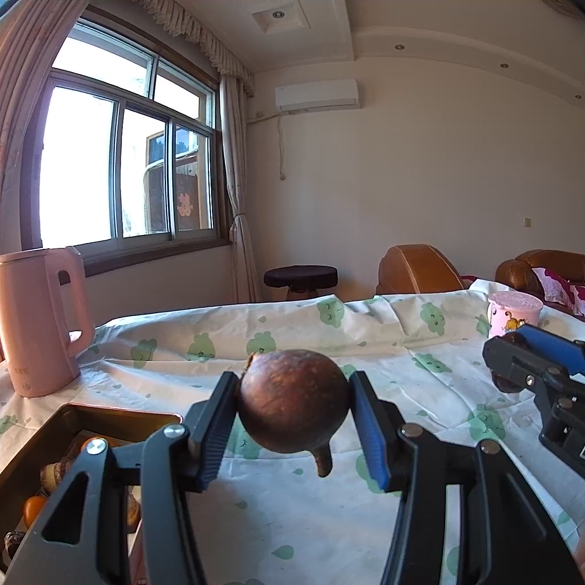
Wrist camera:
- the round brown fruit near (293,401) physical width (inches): 1.7
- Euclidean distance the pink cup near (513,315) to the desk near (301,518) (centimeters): 39.2
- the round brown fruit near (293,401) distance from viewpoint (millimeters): 96
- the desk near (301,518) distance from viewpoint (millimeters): 151
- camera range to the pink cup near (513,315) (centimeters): 31.7
